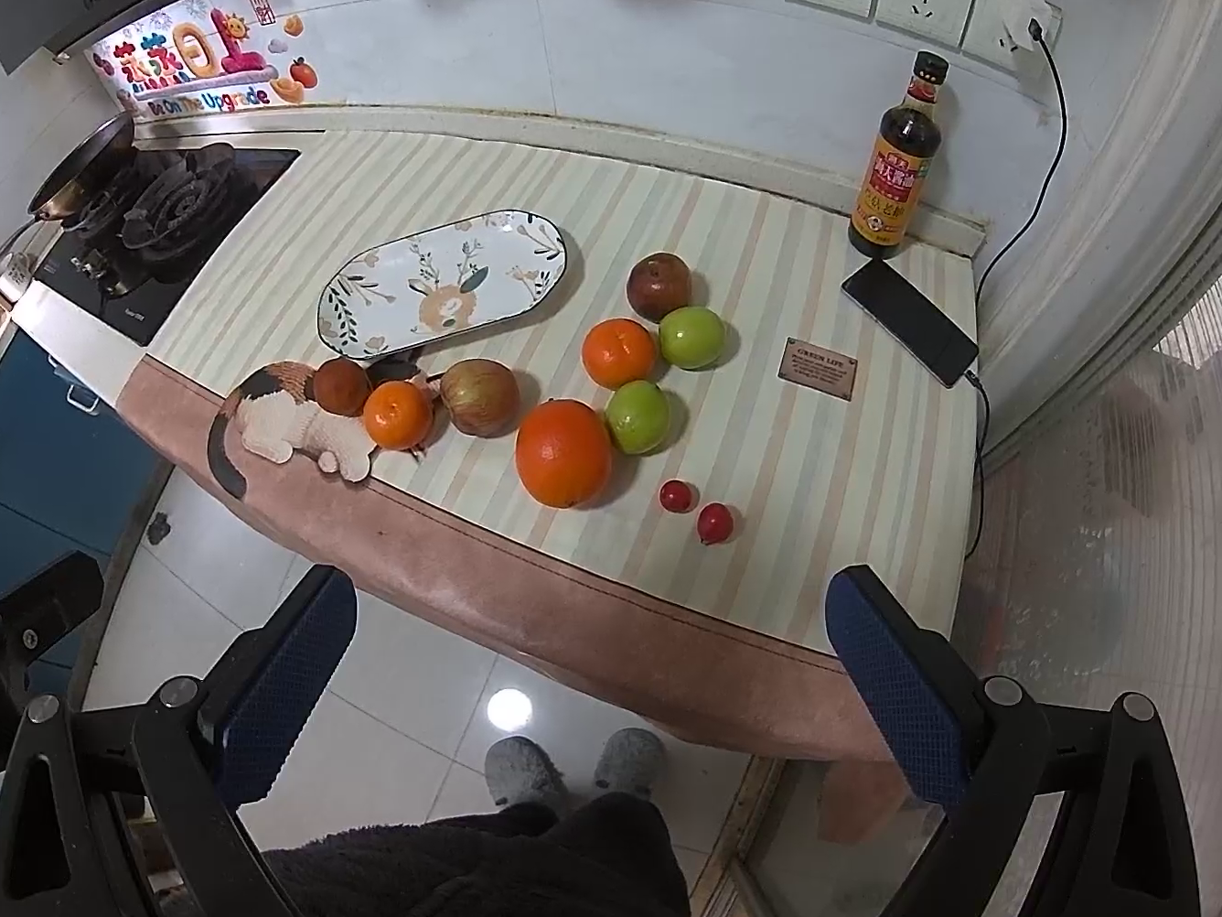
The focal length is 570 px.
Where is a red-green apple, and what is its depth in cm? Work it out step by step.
Location: (480, 396)
Opposite edges: (440, 398), (519, 398)
Size in the image = 519 − 440 = 79 px
Physical size ≈ 6.8 cm
Distance = focal length × physical size / size in the image = 570 × 6.8 / 79 = 49.1 cm
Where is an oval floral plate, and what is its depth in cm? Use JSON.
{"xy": [448, 285], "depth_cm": 58.5}
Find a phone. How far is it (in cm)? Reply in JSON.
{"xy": [911, 319], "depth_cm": 51.5}
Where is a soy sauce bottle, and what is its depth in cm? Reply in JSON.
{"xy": [901, 158], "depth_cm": 44.4}
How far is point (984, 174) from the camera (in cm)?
46.7
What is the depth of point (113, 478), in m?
1.175
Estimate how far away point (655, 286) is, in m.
0.505
